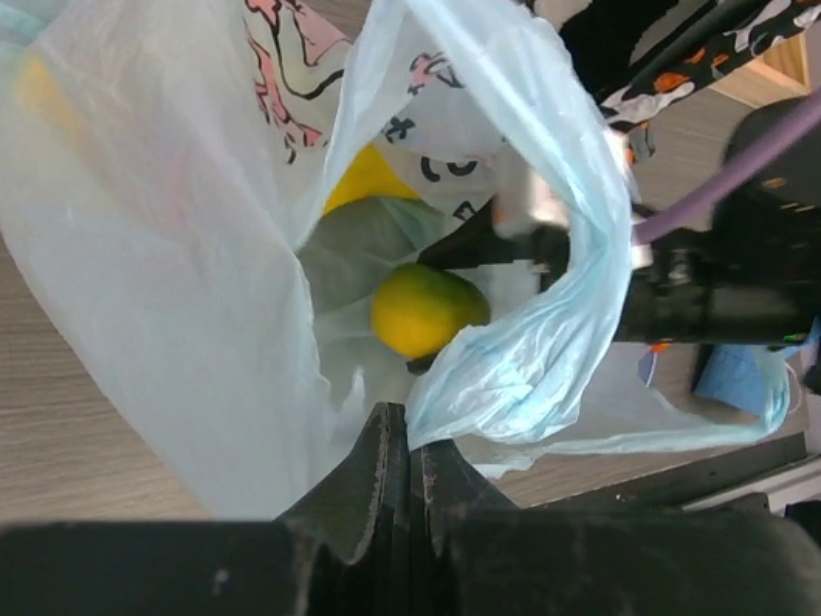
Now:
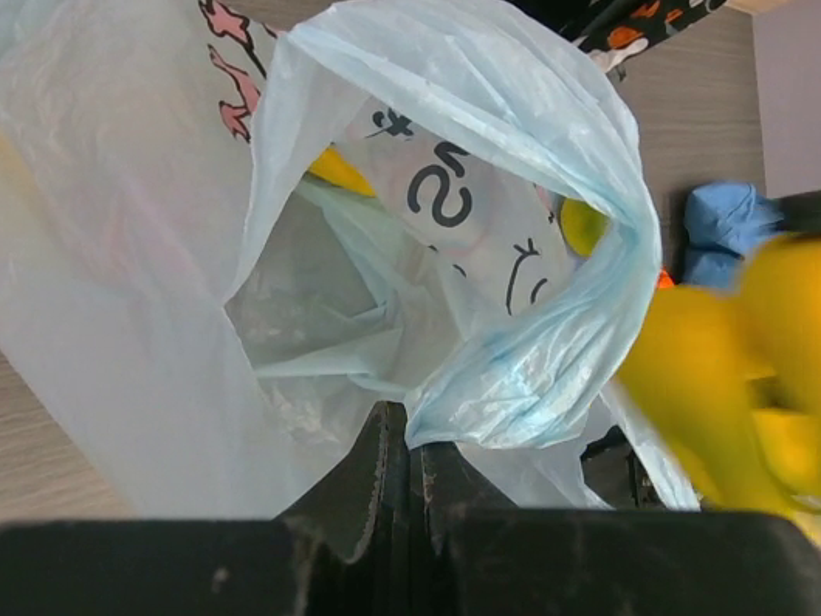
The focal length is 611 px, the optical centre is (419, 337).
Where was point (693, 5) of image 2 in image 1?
[738, 50]
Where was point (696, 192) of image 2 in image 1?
hidden
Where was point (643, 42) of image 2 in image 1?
[690, 86]
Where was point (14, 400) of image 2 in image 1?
[39, 391]
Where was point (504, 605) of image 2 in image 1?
on the gripper
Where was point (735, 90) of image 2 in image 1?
hidden
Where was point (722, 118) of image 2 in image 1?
hidden
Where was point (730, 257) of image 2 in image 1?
hidden
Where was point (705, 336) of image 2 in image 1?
moved
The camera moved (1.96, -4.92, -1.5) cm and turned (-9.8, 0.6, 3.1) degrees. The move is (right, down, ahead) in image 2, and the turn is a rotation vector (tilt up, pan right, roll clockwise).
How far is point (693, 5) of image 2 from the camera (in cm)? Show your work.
Same point in image 1: (738, 50)
Lens distortion: small
Without the rotation = (738, 50) rotated by (9.8, -0.6, -3.1) degrees = (743, -107)
Shift in y = -107 - 5 = -112 px
Pixels from centre = -107 - 337 = -444 px
Depth = (focal length * move down - pixels from centre * move ahead) / shift = (611 * (-4.92) - (-444) * (-1.5)) / (-112) = (-3006.12 - 666) / (-112) = -3672.12 / (-112) = 32.8 cm
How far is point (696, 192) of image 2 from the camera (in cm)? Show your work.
Same point in image 1: hidden, so can't triangulate
Depth by eye ≈ 66.6 cm
